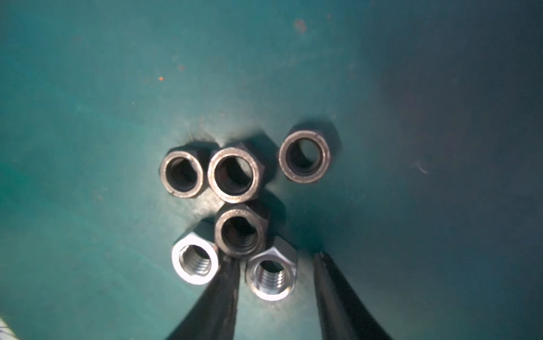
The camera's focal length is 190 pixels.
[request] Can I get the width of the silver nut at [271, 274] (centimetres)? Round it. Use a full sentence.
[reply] Width-wise, the silver nut at [271, 274] comes in at 3 centimetres.
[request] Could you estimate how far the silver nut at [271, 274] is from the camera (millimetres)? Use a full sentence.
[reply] The silver nut at [271, 274] lies at roughly 96 millimetres from the camera.
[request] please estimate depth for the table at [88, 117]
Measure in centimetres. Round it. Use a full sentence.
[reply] Looking through the camera, the table at [88, 117] is about 10 centimetres away.
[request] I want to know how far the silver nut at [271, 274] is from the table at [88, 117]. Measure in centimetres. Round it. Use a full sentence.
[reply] As the crow flies, the silver nut at [271, 274] to the table at [88, 117] is 12 centimetres.
